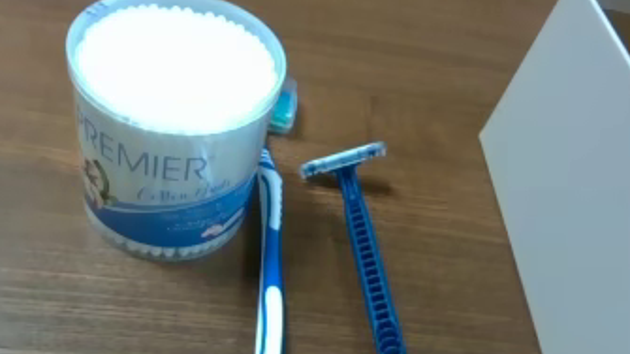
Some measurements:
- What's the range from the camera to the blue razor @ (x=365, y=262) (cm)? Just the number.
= 26.9
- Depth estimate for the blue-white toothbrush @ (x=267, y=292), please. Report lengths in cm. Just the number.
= 24.1
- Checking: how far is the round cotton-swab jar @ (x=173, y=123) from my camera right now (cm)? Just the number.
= 20.2
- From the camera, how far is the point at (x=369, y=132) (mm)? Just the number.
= 347
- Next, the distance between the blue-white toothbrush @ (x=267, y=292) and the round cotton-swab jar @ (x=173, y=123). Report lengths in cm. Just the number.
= 8.0
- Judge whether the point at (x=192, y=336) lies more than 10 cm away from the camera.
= yes
